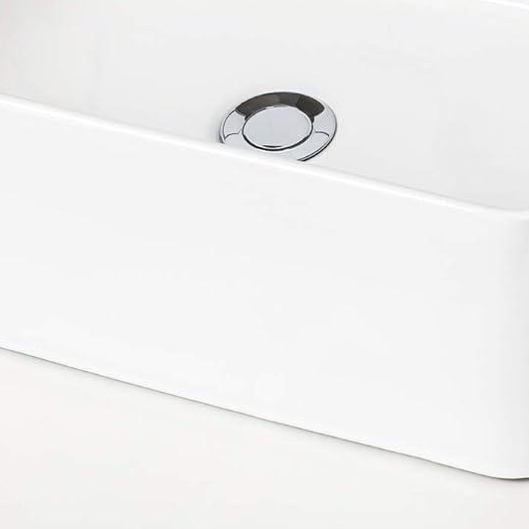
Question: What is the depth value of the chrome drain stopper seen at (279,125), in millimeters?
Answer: 1917 millimeters.

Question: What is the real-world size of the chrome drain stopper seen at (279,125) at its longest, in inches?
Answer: Approximately 2.5 inches.

